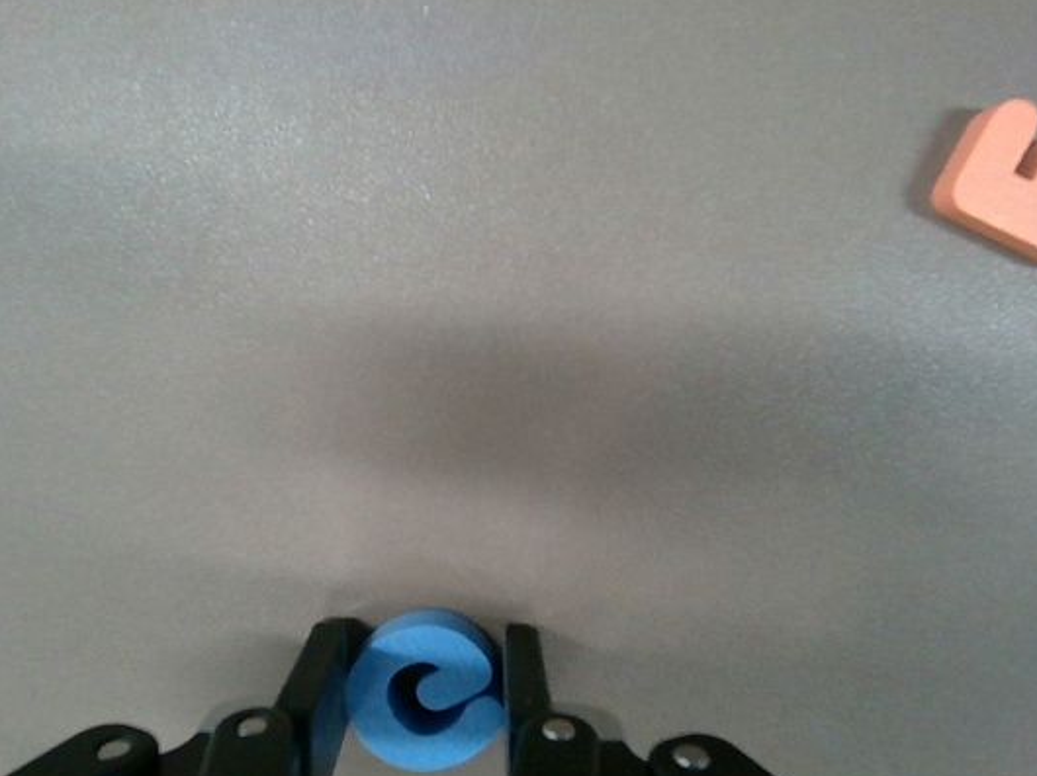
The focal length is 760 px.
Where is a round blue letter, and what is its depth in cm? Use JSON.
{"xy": [423, 690], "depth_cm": 14.9}
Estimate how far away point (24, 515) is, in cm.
15.7
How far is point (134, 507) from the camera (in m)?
0.156
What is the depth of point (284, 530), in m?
0.155
